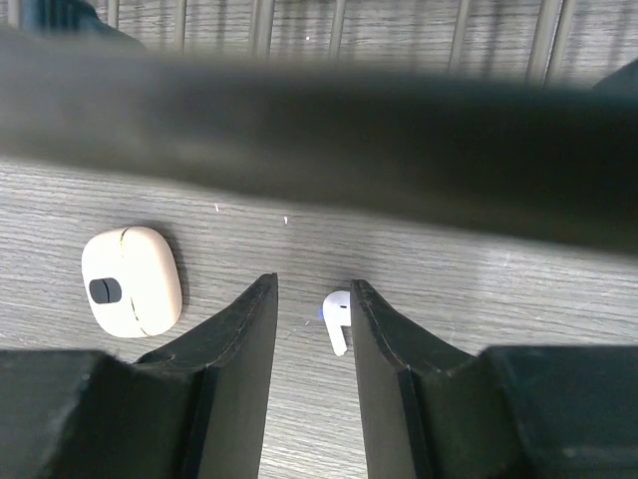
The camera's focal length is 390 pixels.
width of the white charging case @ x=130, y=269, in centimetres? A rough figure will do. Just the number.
4
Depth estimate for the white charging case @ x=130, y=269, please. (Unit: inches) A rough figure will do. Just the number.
7
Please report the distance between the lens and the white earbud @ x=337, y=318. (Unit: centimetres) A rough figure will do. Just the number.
17
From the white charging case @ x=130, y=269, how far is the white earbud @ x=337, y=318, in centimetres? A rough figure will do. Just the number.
10
